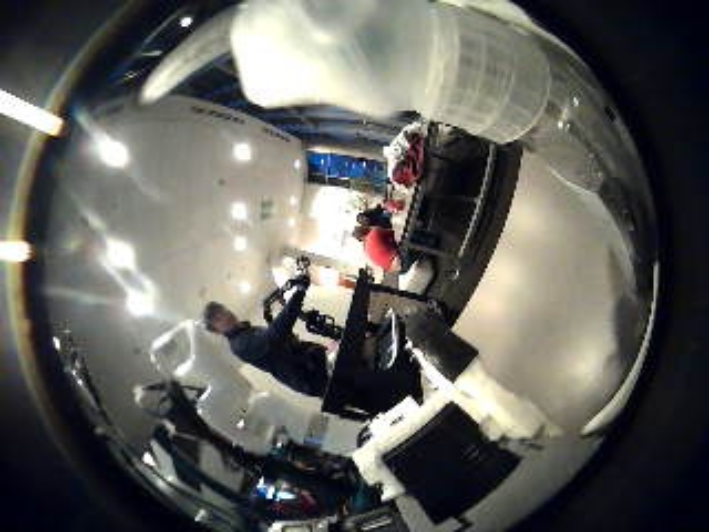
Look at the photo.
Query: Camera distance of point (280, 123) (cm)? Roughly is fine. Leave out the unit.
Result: 379
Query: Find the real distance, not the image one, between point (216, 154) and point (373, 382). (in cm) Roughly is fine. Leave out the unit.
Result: 436
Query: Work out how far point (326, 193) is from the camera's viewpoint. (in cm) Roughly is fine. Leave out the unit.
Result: 615
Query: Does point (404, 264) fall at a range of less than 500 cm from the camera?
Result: yes
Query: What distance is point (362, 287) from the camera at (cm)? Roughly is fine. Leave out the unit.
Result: 113
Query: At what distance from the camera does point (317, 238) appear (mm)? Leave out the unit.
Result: 6531
